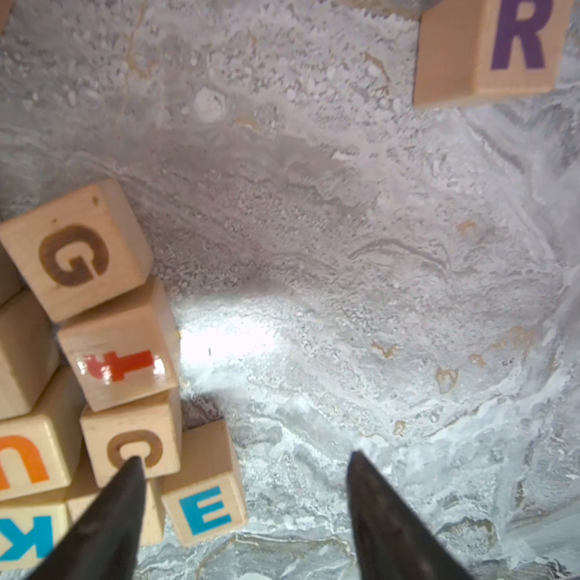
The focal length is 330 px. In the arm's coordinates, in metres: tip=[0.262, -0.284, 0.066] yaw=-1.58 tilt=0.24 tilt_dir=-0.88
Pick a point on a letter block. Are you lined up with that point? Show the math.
Letter block: pixel (77, 247)
Going straight down, the gripper lands at: (225, 365)
Offset right in the image ≈ -0.045 m
Offset up in the image ≈ 0.058 m
Image right, in the arm's axes = (cos(yaw), sin(yaw)) = (cos(-1.58), sin(-1.58)) = (-0.009, -1.000)
Image up, in the arm's axes = (-sin(yaw), cos(yaw)) = (1.000, -0.009)
Move = offset right · image right + offset up · image up = -0.045 · (-0.009, -1.000) + 0.058 · (1.000, -0.009) = (0.058, 0.044) m
Goal = tip + move = (0.262, -0.284) + (0.058, 0.044) = (0.320, -0.240) m
Length of the move = √(0.058² + 0.044²) = 0.073 m
Lined up (within 0.02 m)? 0.073 ≥ 0.02, so no
